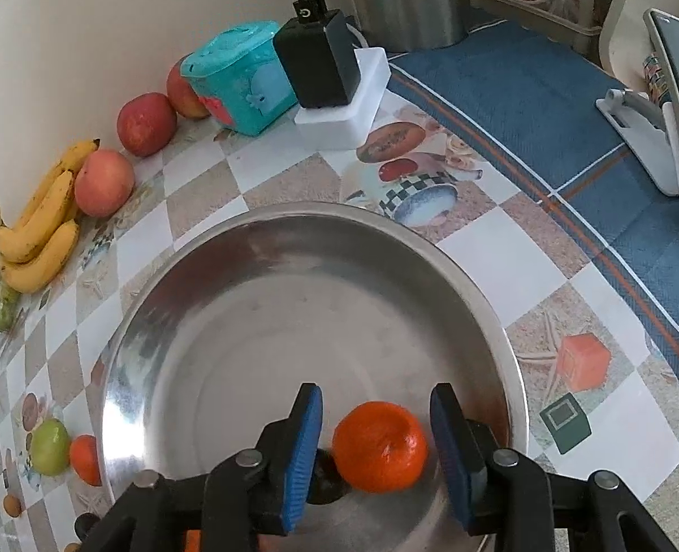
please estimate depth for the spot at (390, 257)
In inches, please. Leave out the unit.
6.7

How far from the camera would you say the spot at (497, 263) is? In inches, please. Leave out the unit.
6.9

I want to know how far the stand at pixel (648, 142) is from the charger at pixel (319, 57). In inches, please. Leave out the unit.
10.1

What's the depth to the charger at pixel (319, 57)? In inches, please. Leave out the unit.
7.5

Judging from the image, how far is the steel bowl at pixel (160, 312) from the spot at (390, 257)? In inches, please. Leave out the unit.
5.8

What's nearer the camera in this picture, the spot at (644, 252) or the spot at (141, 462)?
spot at (644, 252)

